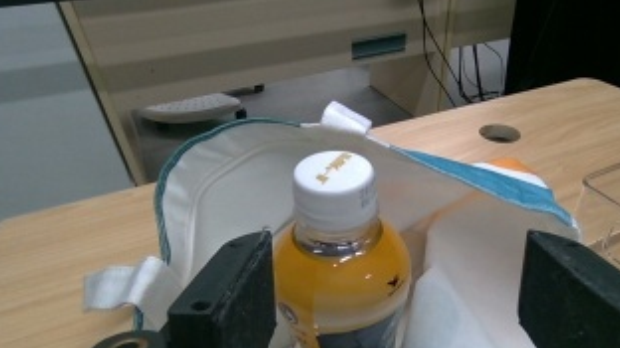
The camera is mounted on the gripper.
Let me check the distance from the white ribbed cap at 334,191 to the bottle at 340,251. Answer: Roughly 1.0 inches.
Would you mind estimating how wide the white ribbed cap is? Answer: Just about 1.1 inches.
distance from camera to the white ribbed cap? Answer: The depth is 5.7 inches.
